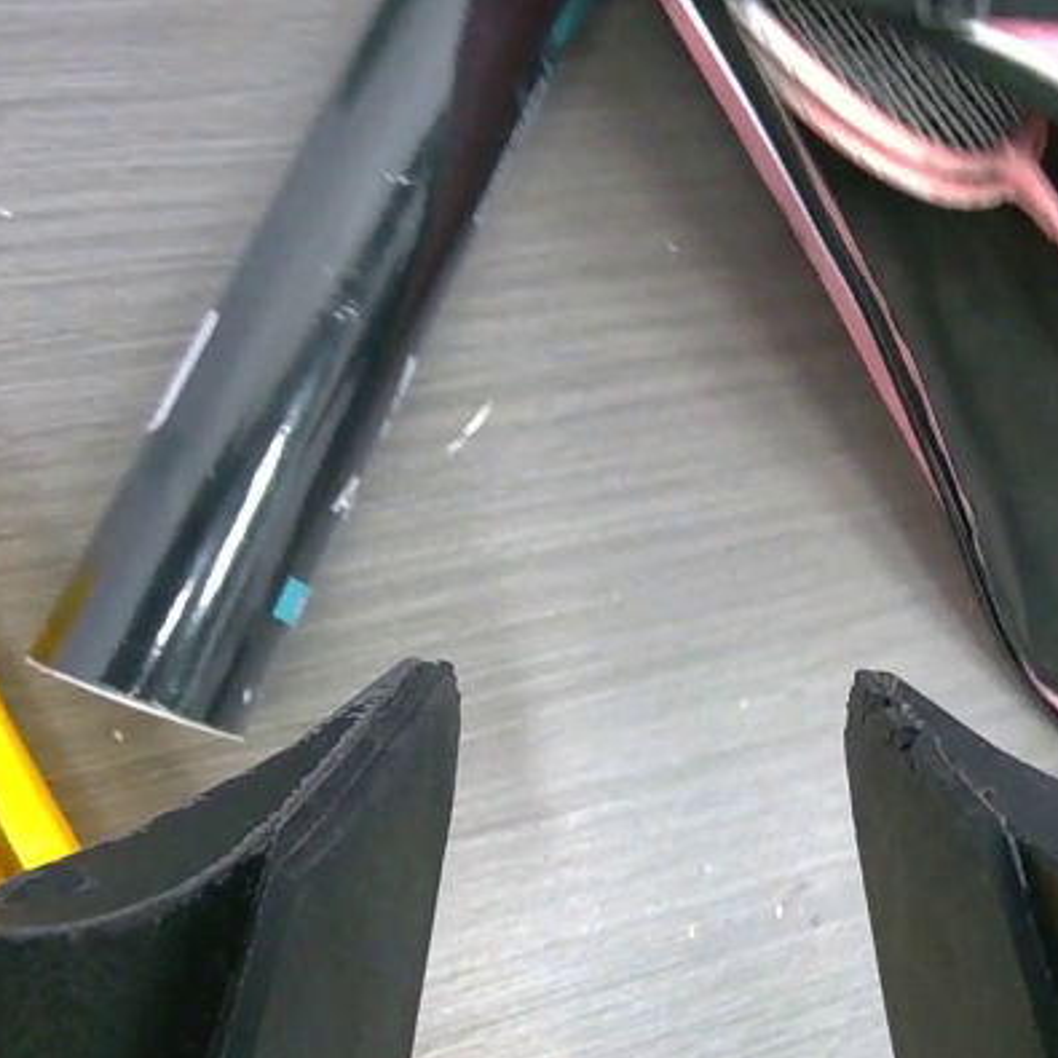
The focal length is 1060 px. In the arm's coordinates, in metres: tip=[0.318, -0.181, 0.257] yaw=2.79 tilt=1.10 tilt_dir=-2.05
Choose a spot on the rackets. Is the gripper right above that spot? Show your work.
Rackets: pixel (887, 87)
Spot straight below the gripper: (485, 745)
Offset right in the image ≈ 0.107 m
Offset up in the image ≈ 0.202 m
Image right, in the arm's axes = (cos(yaw), sin(yaw)) = (cos(2.79), sin(2.79)) = (-0.939, 0.344)
Image up, in the arm's axes = (-sin(yaw), cos(yaw)) = (-0.344, -0.939)
Move = offset right * image right + offset up * image up = 0.107 * (-0.939, 0.344) + 0.202 * (-0.344, -0.939) = (-0.170, -0.153) m
New position = tip + move = (0.318, -0.181) + (-0.170, -0.153) = (0.148, -0.334) m
Length of the move = sqrt((-0.170)^2 + (-0.153)^2) = 0.229 m
Lined up (within 0.02 m)? 0.229 >= 0.02, so no
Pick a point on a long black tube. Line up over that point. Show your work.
Long black tube: pixel (325, 341)
Spot straight below the gripper: (485, 745)
Offset right in the image ≈ -0.059 m
Offset up in the image ≈ 0.121 m
Image right, in the arm's axes = (cos(yaw), sin(yaw)) = (cos(2.79), sin(2.79)) = (-0.939, 0.344)
Image up, in the arm's axes = (-sin(yaw), cos(yaw)) = (-0.344, -0.939)
Move = offset right * image right + offset up * image up = -0.059 * (-0.939, 0.344) + 0.121 * (-0.344, -0.939) = (0.014, -0.134) m
New position = tip + move = (0.318, -0.181) + (0.014, -0.134) = (0.332, -0.315) m
Length of the move = sqrt(0.014^2 + (-0.134)^2) = 0.135 m
Lined up already (within 0.02 m)? 0.135 >= 0.02, so no
